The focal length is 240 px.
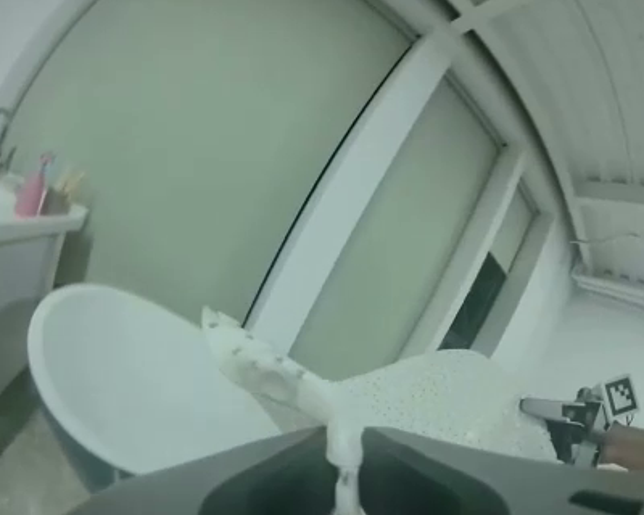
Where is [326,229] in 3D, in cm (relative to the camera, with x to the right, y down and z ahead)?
(1.7, -12.7, 110.2)

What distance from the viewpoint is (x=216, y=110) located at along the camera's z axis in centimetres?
101.5

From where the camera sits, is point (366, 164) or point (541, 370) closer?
point (366, 164)

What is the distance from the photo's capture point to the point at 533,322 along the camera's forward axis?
6.307 feet

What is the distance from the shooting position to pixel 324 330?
4.224 feet

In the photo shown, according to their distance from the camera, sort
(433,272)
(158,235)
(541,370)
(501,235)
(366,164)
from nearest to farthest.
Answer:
(158,235) < (366,164) < (433,272) < (501,235) < (541,370)

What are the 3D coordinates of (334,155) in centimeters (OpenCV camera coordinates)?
(5.4, -51.7, 122.1)

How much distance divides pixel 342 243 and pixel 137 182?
941mm

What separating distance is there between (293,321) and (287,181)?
656 millimetres

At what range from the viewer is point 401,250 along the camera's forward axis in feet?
4.656

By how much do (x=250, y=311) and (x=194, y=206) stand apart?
54.3cm

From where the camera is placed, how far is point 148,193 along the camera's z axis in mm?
957

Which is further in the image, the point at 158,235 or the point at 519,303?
the point at 519,303

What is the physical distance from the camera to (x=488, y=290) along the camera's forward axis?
6.348ft

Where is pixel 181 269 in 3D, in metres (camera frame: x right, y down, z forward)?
(-0.629, 0.035, 1.030)

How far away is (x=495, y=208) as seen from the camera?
4.849 ft

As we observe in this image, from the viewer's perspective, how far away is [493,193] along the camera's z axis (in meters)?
1.541

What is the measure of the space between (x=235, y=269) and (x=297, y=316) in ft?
1.173

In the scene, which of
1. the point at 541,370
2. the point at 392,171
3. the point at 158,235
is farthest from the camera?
the point at 541,370

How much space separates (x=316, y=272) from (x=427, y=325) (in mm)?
892

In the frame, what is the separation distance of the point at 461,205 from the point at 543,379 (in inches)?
103.35

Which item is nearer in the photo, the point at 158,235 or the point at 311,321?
the point at 158,235

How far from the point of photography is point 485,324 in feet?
6.242
